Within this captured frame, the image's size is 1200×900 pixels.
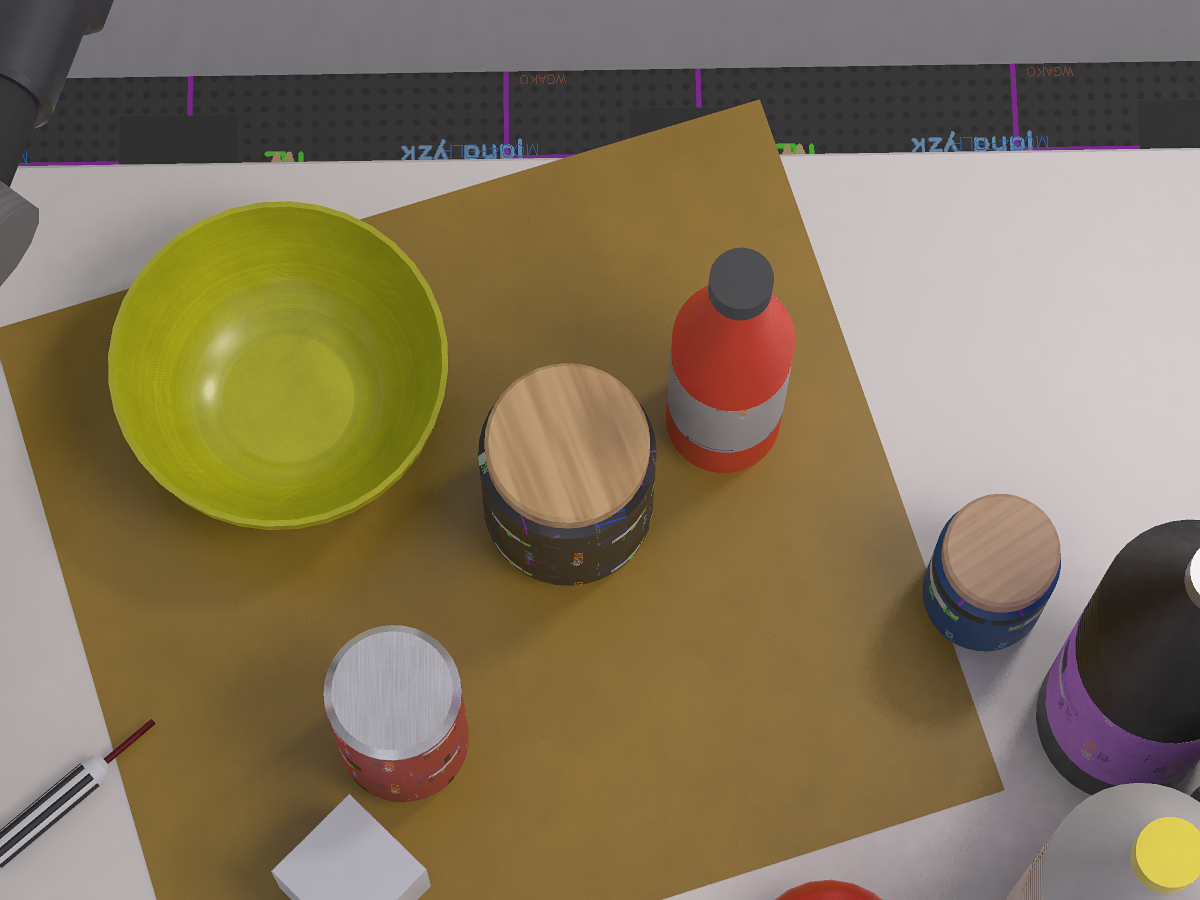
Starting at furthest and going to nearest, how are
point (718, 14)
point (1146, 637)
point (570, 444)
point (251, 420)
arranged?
point (718, 14) > point (251, 420) > point (570, 444) > point (1146, 637)

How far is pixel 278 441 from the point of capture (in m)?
1.890

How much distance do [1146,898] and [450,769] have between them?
408 millimetres

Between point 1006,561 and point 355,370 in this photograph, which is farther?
point 355,370

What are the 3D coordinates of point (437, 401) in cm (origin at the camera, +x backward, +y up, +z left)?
(-182.7, 2.4, 8.2)

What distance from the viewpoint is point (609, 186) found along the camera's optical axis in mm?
1933

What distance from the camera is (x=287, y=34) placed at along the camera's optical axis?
2.545 meters

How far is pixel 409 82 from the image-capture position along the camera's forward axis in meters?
2.617

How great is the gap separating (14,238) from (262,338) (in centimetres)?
21.2

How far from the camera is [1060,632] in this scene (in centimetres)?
186.9

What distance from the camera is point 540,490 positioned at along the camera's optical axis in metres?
1.760

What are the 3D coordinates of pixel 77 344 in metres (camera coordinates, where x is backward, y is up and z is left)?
(-1.908, 0.055, 0.275)

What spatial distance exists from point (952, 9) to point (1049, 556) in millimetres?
825

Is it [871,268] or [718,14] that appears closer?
[871,268]

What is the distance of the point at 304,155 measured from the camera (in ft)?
8.534

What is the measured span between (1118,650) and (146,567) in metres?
0.531

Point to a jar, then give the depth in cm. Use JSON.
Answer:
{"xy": [992, 572], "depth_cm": 177.8}

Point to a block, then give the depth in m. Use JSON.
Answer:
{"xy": [351, 861], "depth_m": 1.780}

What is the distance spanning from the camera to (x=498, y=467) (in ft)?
5.783
